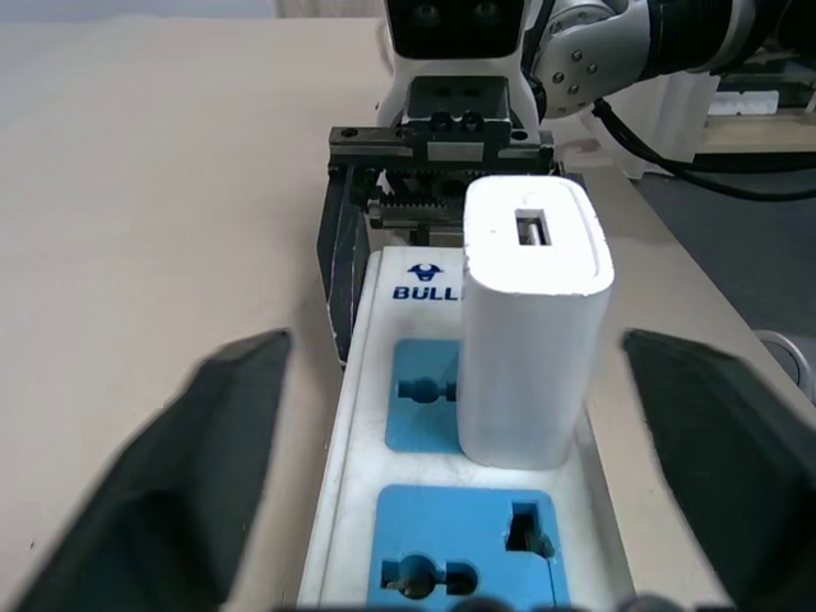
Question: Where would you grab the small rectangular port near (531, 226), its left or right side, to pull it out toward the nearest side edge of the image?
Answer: right

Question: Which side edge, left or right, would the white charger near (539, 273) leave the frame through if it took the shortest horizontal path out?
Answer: right

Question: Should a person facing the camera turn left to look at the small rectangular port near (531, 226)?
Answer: yes

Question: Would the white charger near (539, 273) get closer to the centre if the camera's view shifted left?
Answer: no

